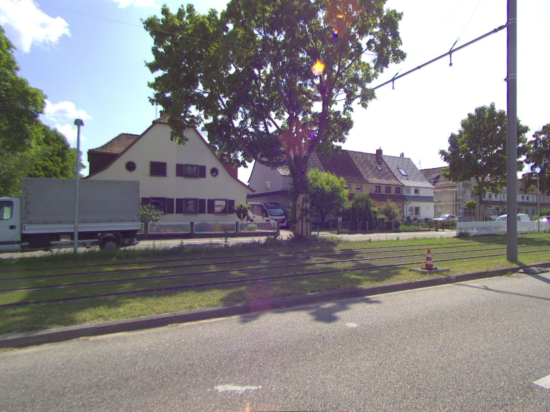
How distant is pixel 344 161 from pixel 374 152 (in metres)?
7.57

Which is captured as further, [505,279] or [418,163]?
[418,163]

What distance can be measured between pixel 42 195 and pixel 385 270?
11.9 meters

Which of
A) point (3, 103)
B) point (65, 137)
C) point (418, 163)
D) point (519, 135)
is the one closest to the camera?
point (3, 103)

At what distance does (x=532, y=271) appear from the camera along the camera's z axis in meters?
8.89

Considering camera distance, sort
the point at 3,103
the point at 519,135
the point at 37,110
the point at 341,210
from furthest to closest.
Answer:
the point at 341,210
the point at 519,135
the point at 37,110
the point at 3,103

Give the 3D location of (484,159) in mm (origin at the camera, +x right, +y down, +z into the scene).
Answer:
(15407, -3270, 24090)

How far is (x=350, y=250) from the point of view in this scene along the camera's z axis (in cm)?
1337

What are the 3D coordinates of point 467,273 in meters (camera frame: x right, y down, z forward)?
(4.88, 1.65, 8.32)

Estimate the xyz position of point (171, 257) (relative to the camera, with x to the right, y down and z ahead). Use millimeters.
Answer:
(-3456, 1670, 11535)

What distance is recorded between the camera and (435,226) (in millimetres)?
34477

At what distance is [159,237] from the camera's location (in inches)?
850

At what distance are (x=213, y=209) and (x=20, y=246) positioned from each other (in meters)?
17.8

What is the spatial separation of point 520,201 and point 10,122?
239 feet

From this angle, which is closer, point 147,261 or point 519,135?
point 147,261

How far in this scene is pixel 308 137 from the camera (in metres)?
21.5

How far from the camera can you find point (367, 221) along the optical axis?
30.3m

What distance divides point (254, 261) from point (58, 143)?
38.1 m

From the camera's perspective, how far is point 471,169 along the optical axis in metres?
24.9

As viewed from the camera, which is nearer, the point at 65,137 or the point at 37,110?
the point at 37,110

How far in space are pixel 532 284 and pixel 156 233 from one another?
19.6 metres

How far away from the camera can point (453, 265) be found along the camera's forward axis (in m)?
9.13

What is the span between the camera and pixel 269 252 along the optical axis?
13002mm
